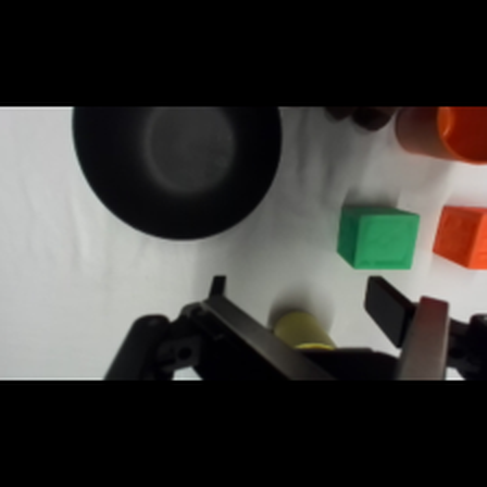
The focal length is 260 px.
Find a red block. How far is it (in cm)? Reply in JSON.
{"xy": [461, 238], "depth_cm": 26.6}
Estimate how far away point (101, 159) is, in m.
0.245
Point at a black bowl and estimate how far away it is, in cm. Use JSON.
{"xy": [175, 164], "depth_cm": 28.6}
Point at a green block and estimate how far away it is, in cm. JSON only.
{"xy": [377, 238], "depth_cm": 25.3}
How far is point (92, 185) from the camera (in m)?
0.233
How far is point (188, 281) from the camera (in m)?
0.326
